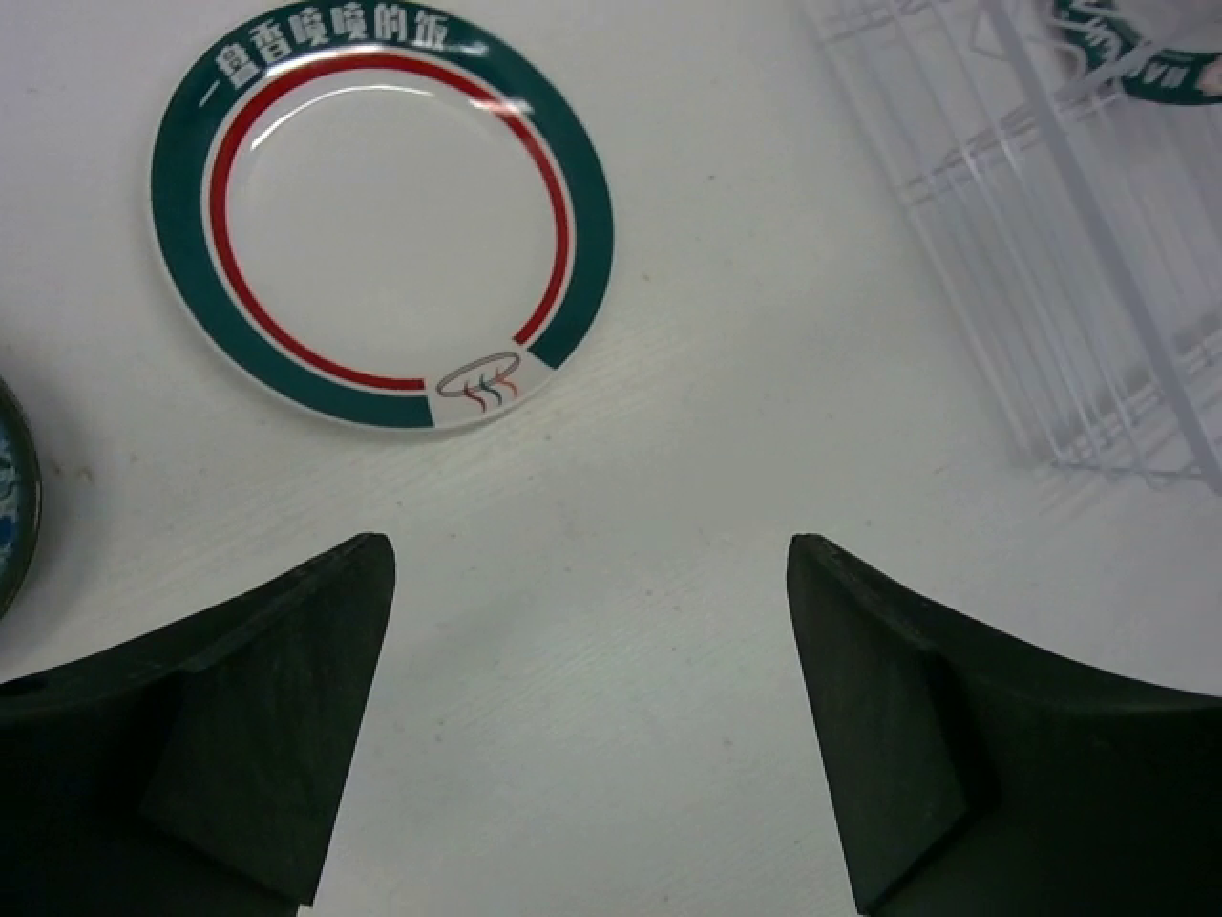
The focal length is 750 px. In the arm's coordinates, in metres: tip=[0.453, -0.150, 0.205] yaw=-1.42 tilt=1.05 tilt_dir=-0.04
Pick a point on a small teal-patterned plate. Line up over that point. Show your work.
Small teal-patterned plate: at (20, 463)
Where the gripper would land: (462, 560)
Error right in the picture ≈ -0.159 m
Error up in the picture ≈ 0.033 m
Picture right, in the arm's axes = (cos(yaw), sin(yaw)) = (cos(-1.42), sin(-1.42)) = (0.150, -0.989)
Picture up, in the arm's axes = (-sin(yaw), cos(yaw)) = (0.989, 0.150)
Move = error right * picture right + error up * picture up = -0.159 * (0.150, -0.989) + 0.033 * (0.989, 0.150) = (0.009, 0.162) m
New position = tip + move = (0.453, -0.150) + (0.009, 0.162) = (0.462, 0.012) m
Distance to move = sqrt(0.009^2 + 0.162^2) = 0.162 m
Lined up before moving (within 0.02 m)? 0.162 >= 0.02, so no
